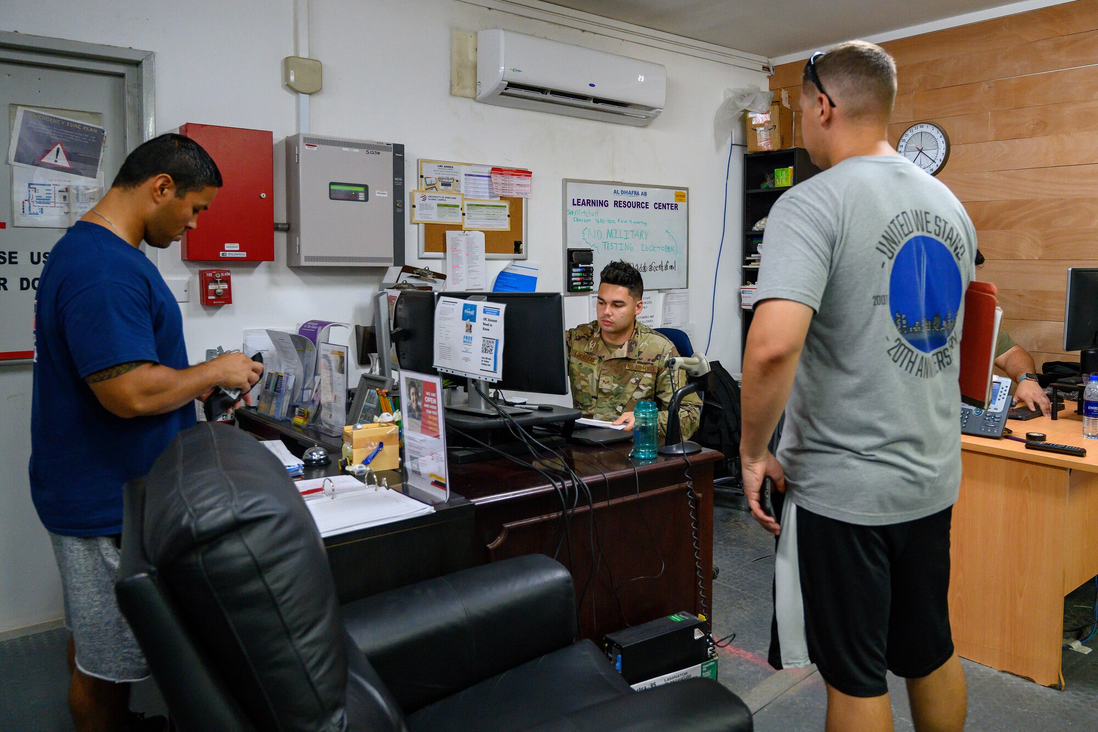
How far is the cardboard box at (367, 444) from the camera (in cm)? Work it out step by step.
Opposite edges: (342, 447), (399, 447)
True size across the line of sight ≈ 14.5 cm
Size in pixels = 399 - 342 = 57 px
Focal length ≈ 760 px
Distance from the camera = focal length · true size / size in pixels = 760 · 14.5 / 57 = 193.3 cm
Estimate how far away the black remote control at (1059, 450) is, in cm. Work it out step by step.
Opposite edges: (1025, 443), (1086, 452)
True size across the line of sight ≈ 18.8 cm
Size in pixels = √((1086 - 1025)² + (452 - 443)²) = 62 px
Distance from the camera = focal length · true size / size in pixels = 760 · 18.8 / 62 = 230.5 cm
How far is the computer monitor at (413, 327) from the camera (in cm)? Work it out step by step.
Opposite edges: (413, 290), (415, 371)
True size across the line of sight ≈ 25.7 cm
Size in pixels = √((415 - 413)² + (371 - 290)²) = 81 px
Distance from the camera = focal length · true size / size in pixels = 760 · 25.7 / 81 = 241.1 cm
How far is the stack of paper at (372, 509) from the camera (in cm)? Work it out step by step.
Opposite edges: (318, 530), (431, 506)
True size across the line of sight ≈ 24.7 cm
Size in pixels = √((431 - 318)² + (530 - 506)²) = 116 px
Distance from the camera = focal length · true size / size in pixels = 760 · 24.7 / 116 = 161.8 cm
